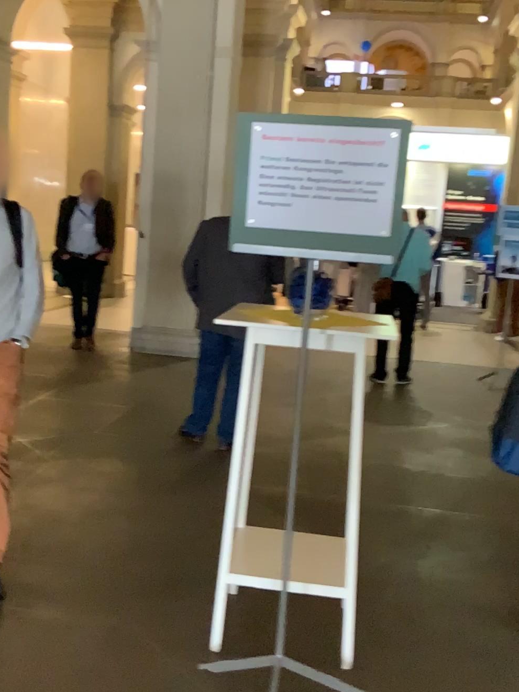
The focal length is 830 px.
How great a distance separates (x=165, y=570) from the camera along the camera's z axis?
11.6 feet

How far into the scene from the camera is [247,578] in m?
2.84

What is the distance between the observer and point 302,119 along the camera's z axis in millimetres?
2360

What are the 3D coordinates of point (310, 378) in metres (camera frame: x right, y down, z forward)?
(0.15, 0.10, 2.51)

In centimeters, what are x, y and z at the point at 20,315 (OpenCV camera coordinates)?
(-97, -12, 337)

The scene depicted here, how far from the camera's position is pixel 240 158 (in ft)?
7.91

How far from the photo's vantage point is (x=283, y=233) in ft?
7.92

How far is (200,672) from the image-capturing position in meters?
2.75

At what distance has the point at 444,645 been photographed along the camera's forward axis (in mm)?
3071

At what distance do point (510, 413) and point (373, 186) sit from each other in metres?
1.18

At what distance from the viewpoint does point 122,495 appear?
172 inches

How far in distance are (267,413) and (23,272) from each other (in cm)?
139

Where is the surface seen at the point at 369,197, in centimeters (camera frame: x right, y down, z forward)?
(31, -42, 237)

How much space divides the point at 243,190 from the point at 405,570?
2.07 metres

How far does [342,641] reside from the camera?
111 inches
